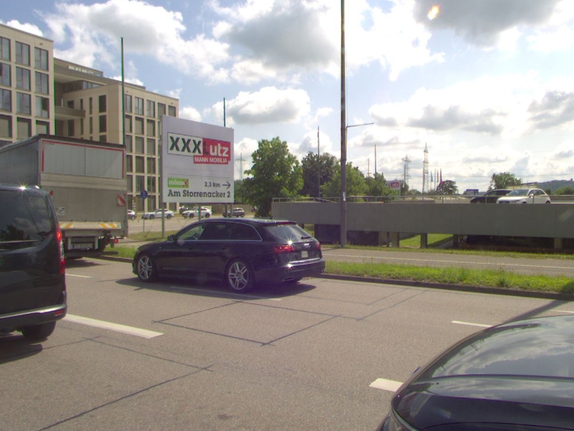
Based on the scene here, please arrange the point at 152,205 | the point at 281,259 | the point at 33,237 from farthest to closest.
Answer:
the point at 152,205 → the point at 281,259 → the point at 33,237

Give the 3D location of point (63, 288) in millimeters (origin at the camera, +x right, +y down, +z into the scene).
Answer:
(-2522, 798, 5331)

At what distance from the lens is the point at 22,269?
506 cm

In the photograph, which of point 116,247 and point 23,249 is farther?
point 116,247

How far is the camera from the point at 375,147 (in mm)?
68158

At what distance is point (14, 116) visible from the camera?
225ft

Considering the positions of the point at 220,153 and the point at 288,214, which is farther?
the point at 288,214

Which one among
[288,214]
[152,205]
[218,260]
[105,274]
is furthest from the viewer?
[152,205]

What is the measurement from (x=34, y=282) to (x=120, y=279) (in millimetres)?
6257

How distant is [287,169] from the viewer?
1514 inches

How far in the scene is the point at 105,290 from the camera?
9.47 metres

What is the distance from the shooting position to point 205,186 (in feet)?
83.2

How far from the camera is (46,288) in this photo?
5260 mm

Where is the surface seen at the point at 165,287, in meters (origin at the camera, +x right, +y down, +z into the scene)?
(-2.56, 1.46, 9.79)

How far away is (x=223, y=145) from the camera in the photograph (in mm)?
26259

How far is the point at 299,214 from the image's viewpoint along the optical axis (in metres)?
28.6

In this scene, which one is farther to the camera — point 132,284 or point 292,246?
point 132,284

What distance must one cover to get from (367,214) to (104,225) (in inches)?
453

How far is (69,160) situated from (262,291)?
8420mm

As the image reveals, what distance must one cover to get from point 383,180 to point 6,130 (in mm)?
54182

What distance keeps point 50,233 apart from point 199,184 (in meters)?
19.8

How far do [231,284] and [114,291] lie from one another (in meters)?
2.44

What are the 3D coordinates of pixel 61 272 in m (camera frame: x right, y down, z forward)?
(-2.60, 0.63, 5.43)
